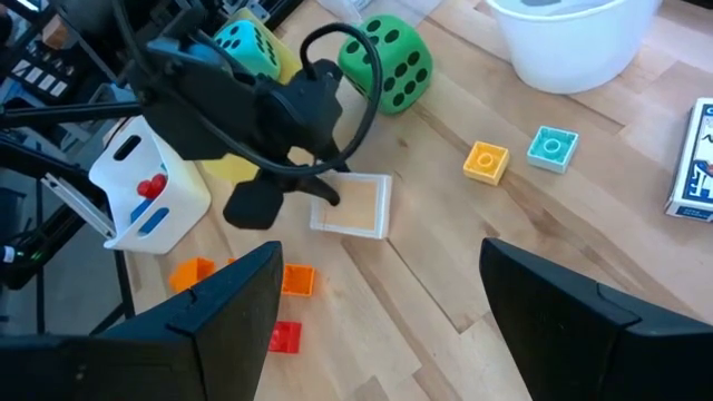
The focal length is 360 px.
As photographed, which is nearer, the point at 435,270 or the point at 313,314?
the point at 435,270

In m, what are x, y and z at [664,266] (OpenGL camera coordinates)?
(0.234, -0.052, -0.271)

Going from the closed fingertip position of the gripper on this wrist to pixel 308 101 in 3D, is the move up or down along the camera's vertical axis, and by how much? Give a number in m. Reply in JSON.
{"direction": "up", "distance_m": 0.095}

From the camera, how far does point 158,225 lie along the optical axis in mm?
498

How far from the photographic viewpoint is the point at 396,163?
16.38 inches

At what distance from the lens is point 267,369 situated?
395 millimetres

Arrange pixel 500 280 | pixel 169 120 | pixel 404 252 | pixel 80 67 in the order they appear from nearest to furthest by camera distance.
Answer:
1. pixel 500 280
2. pixel 169 120
3. pixel 404 252
4. pixel 80 67

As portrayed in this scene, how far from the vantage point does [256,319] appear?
0.276ft

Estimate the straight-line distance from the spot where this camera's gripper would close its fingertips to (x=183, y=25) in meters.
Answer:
0.23

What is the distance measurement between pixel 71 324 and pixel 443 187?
2.46m

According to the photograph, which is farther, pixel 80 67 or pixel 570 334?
pixel 80 67

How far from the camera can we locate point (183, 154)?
0.793ft

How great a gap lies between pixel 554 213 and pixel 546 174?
39 mm

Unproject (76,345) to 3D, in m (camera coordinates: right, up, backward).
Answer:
(-0.028, -0.015, -0.036)

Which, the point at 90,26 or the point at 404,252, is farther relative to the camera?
the point at 404,252

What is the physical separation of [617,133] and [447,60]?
0.655 feet

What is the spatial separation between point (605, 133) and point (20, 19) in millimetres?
1937

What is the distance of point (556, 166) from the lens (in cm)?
31.9

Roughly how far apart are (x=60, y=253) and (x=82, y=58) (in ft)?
4.99

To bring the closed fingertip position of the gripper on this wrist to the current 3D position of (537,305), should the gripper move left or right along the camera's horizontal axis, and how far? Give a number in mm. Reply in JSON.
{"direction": "right", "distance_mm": 30}

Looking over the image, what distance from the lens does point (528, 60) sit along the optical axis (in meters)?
0.33

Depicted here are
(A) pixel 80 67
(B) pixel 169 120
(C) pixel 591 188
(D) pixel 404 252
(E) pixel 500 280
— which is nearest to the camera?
(E) pixel 500 280

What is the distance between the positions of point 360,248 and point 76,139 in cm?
169.0

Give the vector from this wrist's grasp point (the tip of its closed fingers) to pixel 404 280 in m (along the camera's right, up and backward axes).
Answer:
(0.039, -0.063, -0.251)

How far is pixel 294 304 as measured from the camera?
40.9cm

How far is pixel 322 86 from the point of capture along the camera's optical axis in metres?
0.29

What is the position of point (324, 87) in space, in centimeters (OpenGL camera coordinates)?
(-2.4, 8.9, -29.2)
